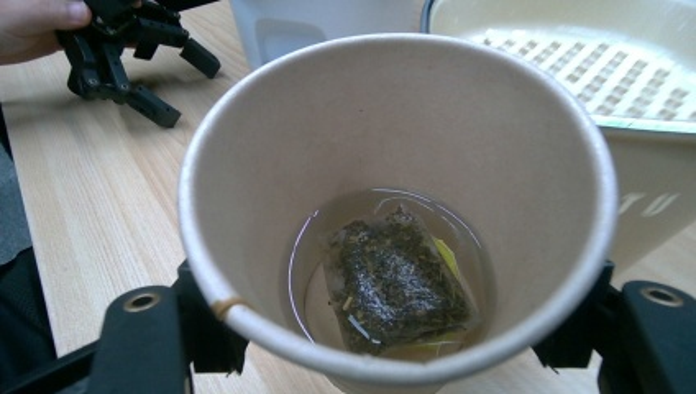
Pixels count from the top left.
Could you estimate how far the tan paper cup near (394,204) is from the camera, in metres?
About 0.146 metres

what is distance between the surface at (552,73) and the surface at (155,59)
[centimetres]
About 43.7 centimetres

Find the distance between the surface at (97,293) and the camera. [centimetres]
About 22.1 centimetres

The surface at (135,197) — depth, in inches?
About 10.9 inches

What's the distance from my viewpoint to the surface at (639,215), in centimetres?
About 13.6 centimetres

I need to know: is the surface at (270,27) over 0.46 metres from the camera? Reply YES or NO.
NO

